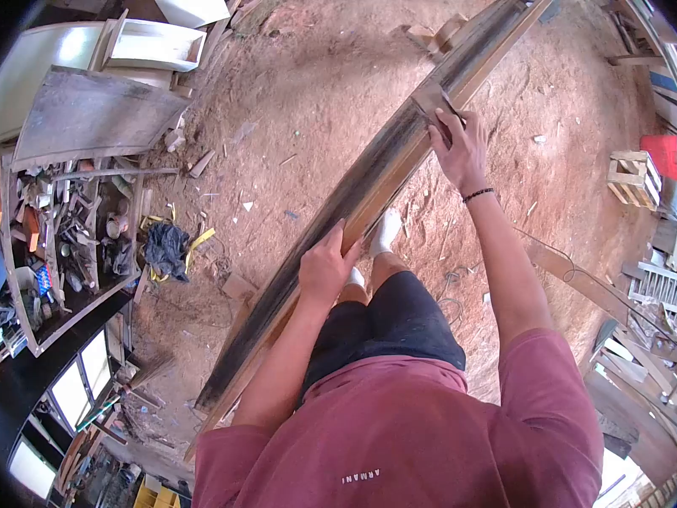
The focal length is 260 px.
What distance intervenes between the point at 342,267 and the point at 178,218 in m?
1.220

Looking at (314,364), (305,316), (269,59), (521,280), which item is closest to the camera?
(521,280)

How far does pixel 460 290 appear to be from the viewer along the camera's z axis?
135.6cm

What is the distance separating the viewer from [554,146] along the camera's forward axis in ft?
3.589

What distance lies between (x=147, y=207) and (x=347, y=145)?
1149mm

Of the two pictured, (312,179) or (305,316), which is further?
(312,179)

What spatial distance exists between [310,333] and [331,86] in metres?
1.136

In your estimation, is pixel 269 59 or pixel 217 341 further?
pixel 217 341

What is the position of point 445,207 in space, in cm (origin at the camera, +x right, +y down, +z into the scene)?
(54.4, -24.1, 124.2)

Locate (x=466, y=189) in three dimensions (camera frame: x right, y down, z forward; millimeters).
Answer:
(221, -115, 405)

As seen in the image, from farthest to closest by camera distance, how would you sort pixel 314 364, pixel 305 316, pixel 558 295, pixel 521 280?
pixel 558 295
pixel 314 364
pixel 305 316
pixel 521 280

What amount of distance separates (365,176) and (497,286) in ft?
1.094

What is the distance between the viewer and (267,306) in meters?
0.592

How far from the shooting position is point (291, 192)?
1.233 meters

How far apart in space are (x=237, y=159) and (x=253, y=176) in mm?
120

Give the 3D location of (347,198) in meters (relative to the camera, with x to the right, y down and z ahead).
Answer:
(0.018, -0.114, 0.529)

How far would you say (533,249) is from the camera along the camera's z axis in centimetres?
123.9

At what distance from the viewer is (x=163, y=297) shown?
4.538 feet

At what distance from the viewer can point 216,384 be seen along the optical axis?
66.6 cm

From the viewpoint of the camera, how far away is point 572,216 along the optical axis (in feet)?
3.973

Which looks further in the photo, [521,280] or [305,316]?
[305,316]

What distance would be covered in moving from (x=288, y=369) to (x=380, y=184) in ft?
1.173

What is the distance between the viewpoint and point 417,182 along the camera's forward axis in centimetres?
121.3
